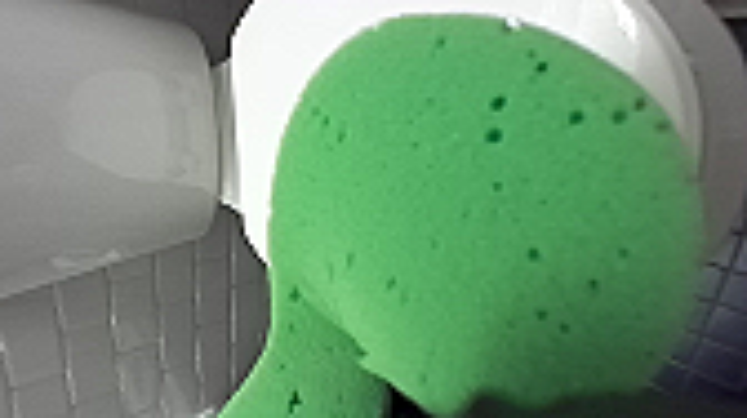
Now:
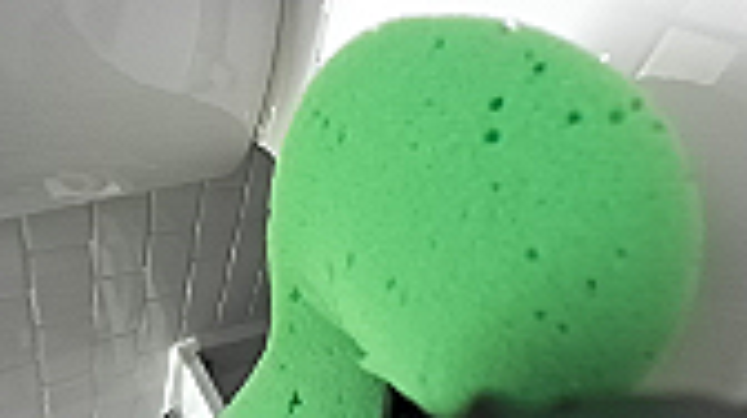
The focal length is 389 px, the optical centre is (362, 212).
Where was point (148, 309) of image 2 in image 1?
[166, 380]
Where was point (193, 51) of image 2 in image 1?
[167, 145]
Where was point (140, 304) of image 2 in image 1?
[157, 377]
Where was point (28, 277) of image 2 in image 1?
[65, 358]
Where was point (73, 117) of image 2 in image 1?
[95, 200]
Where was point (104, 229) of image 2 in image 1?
[121, 305]
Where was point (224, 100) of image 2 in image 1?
[193, 174]
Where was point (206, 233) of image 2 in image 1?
[205, 301]
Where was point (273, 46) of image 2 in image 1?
[219, 133]
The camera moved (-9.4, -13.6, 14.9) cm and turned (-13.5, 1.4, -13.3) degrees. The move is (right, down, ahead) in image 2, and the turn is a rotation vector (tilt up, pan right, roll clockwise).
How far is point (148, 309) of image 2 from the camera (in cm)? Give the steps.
In image 1: (166, 380)
Lens distortion: small
Corrected for the turn = (166, 380) rotated by (13.5, -1.4, 13.3) degrees = (144, 235)
Parallax in y = 235 - 309 = -74 px
Pixels from centre = 235 - 212 = 23 px
Depth = (focal length × move down - pixels from centre × move ahead) / parallax = (389 × (-13.6) - 23 × 14.9) / (-74) = (-5290.4 - 342.7) / (-74) = -5633.1 / (-74) = 76.1 cm
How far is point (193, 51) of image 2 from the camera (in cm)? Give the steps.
In image 1: (167, 145)
Lens distortion: small
Corrected for the turn = (167, 145) rotated by (13.5, -1.4, 13.3) degrees = (171, -7)
Parallax in y = -7 - 51 = -58 px
Pixels from centre = -7 - 212 = -219 px
Depth = (focal length × move down - pixels from centre × move ahead) / parallax = (389 × (-13.6) - (-219) × 14.9) / (-58) = (-5290.4 - (-3263.1)) / (-58) = -2027.3 / (-58) = 35.0 cm
